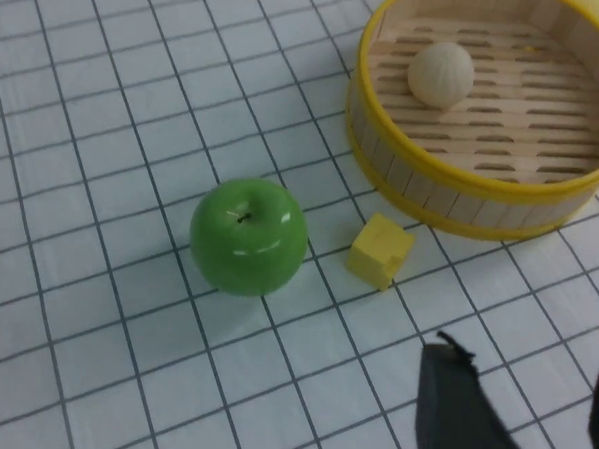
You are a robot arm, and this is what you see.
Give me the width of the apple, please. Answer: Approx. 77 millimetres
